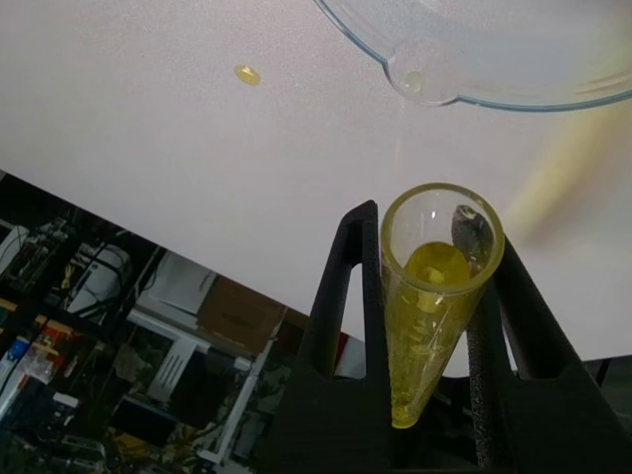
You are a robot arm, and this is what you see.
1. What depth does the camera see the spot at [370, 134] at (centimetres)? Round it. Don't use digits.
twenty-one centimetres
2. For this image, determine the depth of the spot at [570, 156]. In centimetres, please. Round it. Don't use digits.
seventeen centimetres
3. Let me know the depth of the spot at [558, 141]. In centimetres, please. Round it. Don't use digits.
seventeen centimetres
